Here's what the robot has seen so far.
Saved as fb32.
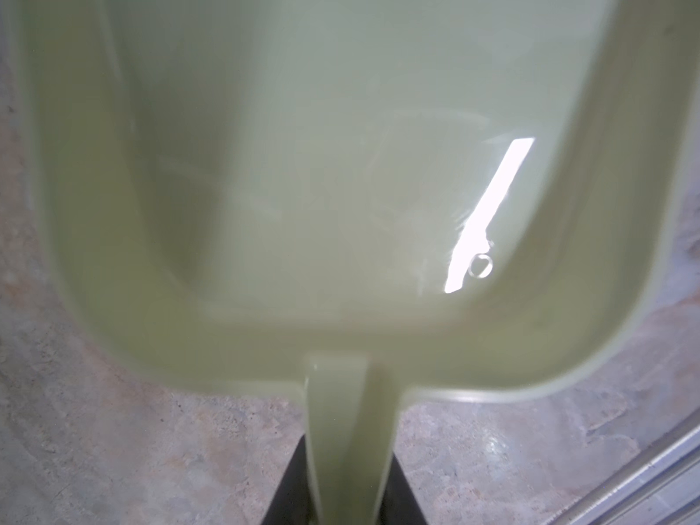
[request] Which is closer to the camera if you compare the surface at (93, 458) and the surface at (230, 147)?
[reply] surface at (230, 147)
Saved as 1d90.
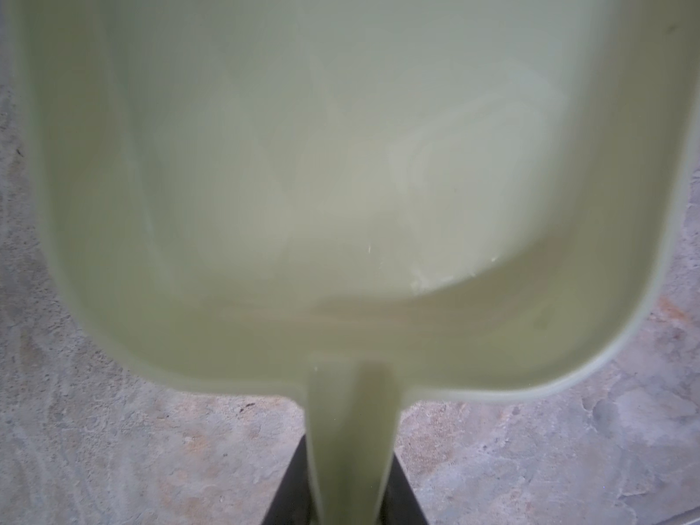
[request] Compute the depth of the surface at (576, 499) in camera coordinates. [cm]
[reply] 18.8
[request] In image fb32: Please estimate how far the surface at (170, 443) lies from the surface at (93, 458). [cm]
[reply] 4.6
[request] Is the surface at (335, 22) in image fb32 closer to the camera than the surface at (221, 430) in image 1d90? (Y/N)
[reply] Y.
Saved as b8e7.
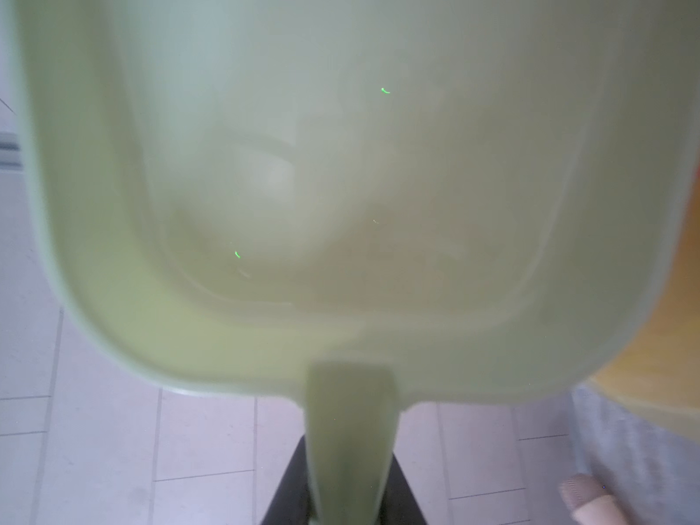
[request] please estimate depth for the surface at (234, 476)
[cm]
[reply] 34.9
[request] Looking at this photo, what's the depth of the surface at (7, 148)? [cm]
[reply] 37.7
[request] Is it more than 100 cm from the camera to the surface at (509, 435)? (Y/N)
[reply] N.
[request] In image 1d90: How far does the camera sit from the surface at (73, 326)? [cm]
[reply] 14.7
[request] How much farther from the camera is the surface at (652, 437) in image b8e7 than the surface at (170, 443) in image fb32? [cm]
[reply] 17.7
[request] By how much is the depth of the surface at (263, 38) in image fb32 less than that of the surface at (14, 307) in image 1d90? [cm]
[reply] 6.2
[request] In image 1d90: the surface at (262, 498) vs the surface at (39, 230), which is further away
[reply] surface at (262, 498)
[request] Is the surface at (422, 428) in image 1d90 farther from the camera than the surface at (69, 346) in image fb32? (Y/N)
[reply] Y.
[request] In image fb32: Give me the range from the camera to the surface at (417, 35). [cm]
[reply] 8.0
